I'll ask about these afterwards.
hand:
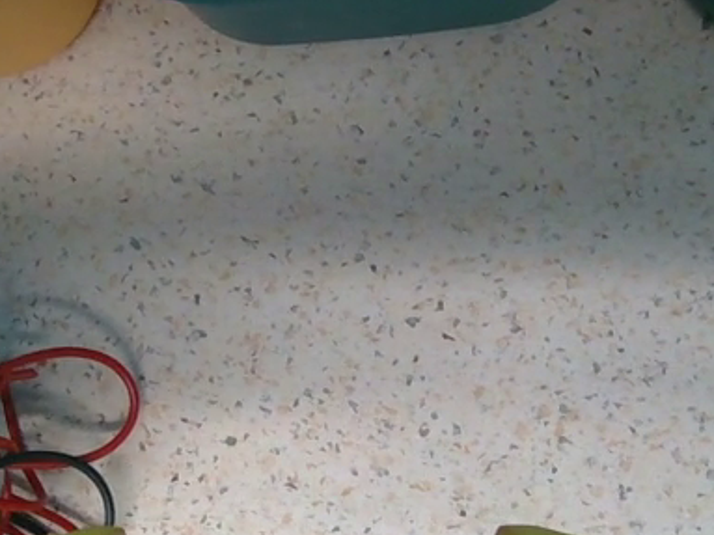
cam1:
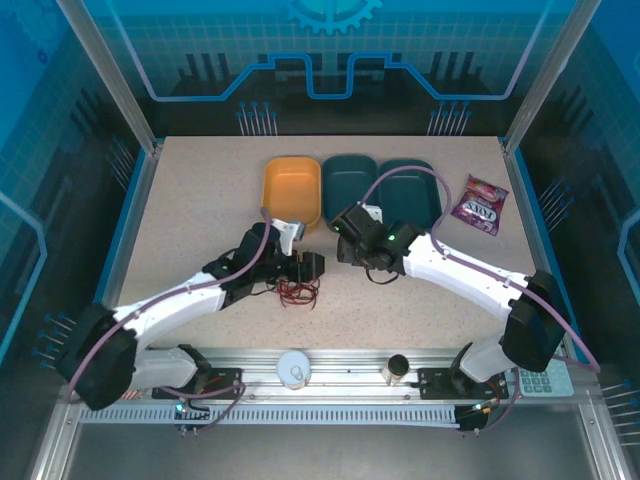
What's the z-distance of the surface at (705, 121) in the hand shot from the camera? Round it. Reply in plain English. 0.23 m, roughly.
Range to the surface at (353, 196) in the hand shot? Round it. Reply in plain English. About 0.24 m from the camera.
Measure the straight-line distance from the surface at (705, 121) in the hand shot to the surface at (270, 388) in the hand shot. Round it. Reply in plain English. Looks like 0.16 m.
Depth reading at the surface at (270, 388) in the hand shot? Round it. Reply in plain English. 0.24 m from the camera.
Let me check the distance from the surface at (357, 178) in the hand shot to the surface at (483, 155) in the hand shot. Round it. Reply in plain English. Around 0.04 m.
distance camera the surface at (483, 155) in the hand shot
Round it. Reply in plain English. It's roughly 0.24 m from the lens.
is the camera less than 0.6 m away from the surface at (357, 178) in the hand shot Yep.
